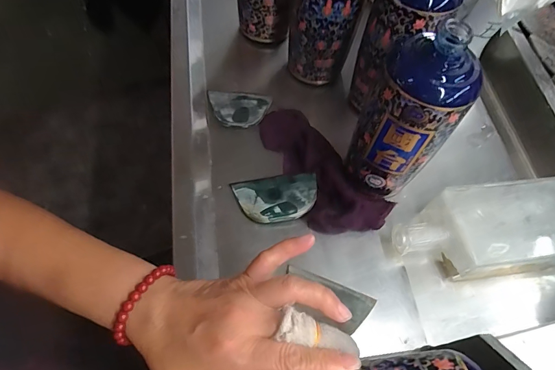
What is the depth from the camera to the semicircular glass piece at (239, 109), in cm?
46.8
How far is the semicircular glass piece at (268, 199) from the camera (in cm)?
40.6
